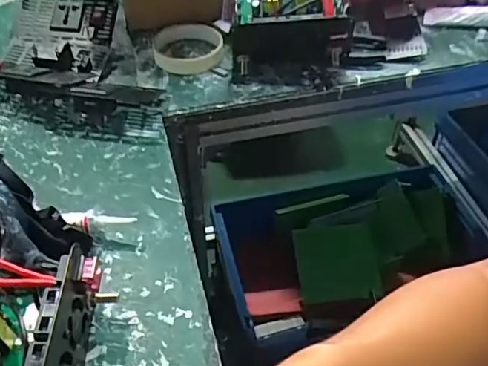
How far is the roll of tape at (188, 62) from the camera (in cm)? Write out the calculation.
Opposite edges: (152, 49), (224, 49)
True size ≈ 8.8 cm
Size in the image = 224 − 152 = 72 px
Focal length ≈ 500 px
Distance = focal length × true size / size in the image = 500 × 8.8 / 72 = 61.1 cm
